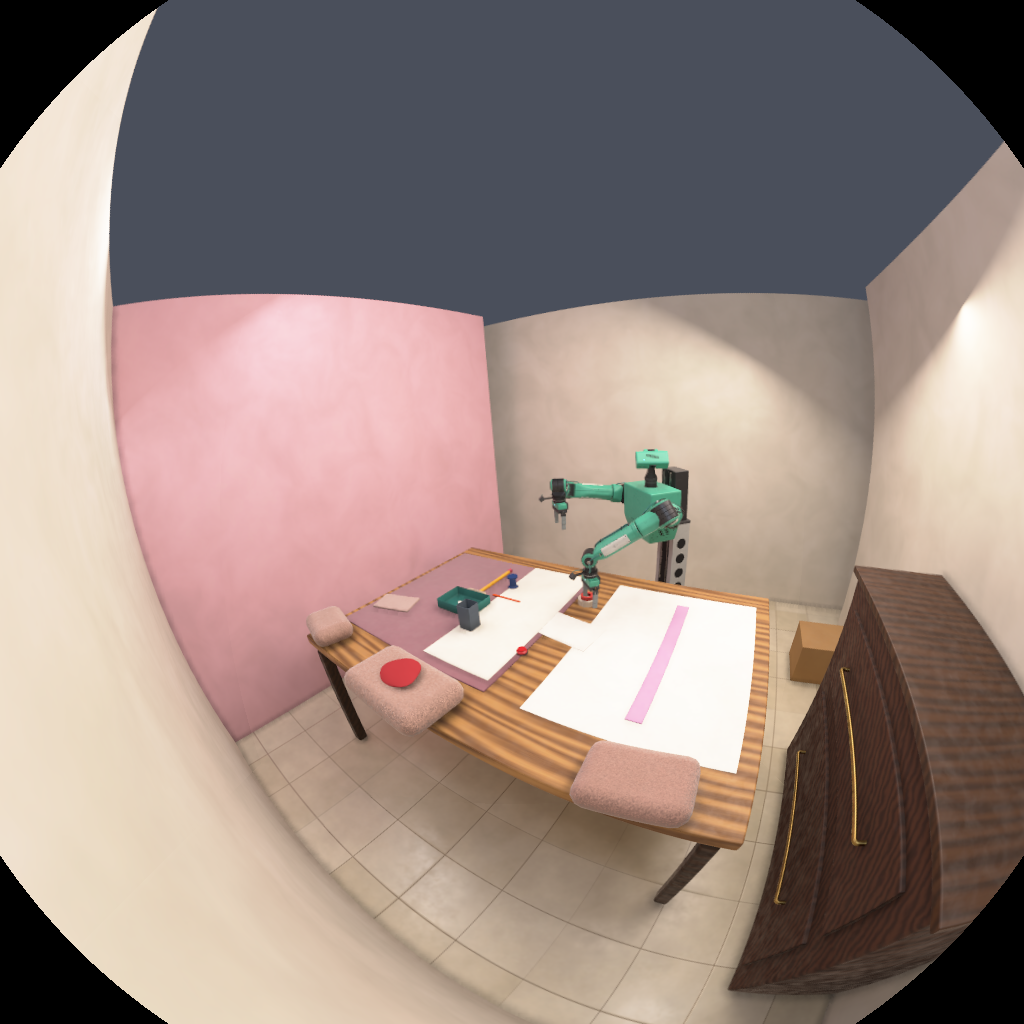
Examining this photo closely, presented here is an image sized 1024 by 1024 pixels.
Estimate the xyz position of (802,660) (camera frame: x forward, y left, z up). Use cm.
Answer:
(168.3, -180.5, -92.3)

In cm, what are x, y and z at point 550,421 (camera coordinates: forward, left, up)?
(345.1, -36.6, 86.0)

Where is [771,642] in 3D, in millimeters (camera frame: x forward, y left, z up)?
(2156, -1911, -961)

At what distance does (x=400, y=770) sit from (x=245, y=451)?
74.49 inches

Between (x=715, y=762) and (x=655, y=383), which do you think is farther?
(x=655, y=383)

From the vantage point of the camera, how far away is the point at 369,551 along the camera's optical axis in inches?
95.95

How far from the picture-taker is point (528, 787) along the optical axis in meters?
1.445

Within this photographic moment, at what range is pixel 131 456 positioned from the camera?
110.1cm

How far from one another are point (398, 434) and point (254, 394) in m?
1.095

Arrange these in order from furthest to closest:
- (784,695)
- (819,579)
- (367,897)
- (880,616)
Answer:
(819,579) > (784,695) > (367,897) > (880,616)

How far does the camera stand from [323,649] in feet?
4.798

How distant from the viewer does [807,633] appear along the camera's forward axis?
1772 millimetres

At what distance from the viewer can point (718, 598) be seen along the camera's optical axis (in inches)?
63.02

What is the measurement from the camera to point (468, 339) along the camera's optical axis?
3013mm

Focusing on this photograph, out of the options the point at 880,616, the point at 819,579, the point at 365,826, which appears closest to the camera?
the point at 880,616

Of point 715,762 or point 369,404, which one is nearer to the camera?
point 715,762

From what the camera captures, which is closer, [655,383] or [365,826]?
[365,826]

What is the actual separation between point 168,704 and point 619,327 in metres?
3.489

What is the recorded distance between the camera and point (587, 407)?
3198 millimetres

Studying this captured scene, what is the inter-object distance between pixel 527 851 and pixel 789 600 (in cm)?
283.9

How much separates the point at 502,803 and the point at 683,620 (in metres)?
1.194

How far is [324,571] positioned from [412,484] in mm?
929

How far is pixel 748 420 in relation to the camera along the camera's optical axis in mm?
2434
